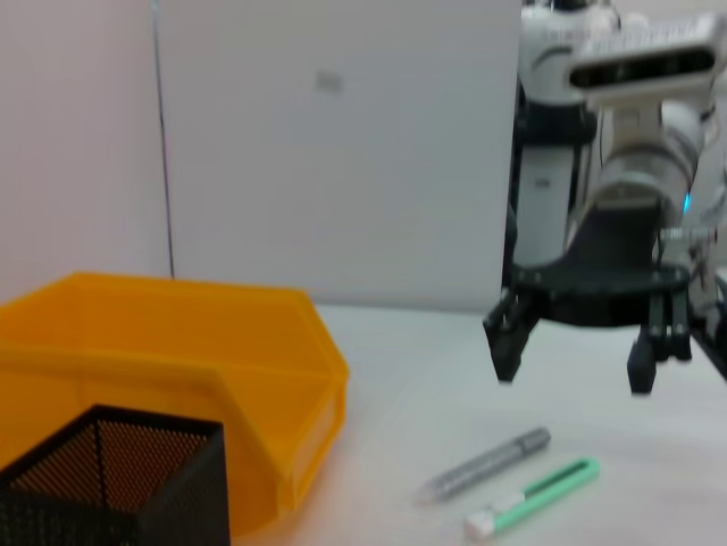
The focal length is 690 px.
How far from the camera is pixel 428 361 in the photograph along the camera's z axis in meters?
0.664

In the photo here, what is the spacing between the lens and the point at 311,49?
0.757m

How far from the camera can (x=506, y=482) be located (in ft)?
1.532

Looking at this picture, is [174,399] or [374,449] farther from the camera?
[374,449]

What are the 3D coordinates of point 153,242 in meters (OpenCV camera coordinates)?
(-0.235, -0.038, 0.808)

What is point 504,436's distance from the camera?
528 mm

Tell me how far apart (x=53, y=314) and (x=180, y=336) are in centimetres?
8.8

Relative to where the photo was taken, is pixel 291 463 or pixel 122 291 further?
pixel 122 291

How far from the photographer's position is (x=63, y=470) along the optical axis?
324mm

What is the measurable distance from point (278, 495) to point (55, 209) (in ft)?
1.257

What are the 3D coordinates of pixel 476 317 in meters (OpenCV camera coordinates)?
(0.136, 0.047, 0.777)

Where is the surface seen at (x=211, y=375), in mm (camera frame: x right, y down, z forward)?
(-75, 52, 361)

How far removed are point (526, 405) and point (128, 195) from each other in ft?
1.520

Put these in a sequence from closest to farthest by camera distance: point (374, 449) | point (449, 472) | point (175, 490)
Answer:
point (175, 490) → point (449, 472) → point (374, 449)

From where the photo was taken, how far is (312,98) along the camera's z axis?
2.532ft

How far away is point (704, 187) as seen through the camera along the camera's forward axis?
8.459 ft

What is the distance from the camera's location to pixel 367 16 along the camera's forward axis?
74.0cm

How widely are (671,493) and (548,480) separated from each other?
0.269 feet

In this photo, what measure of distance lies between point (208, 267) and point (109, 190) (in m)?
0.172

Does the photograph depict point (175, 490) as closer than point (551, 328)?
Yes

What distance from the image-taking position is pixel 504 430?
538mm

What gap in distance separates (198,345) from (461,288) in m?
0.383

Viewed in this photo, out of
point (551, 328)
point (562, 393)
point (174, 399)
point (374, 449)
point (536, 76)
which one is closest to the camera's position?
point (174, 399)
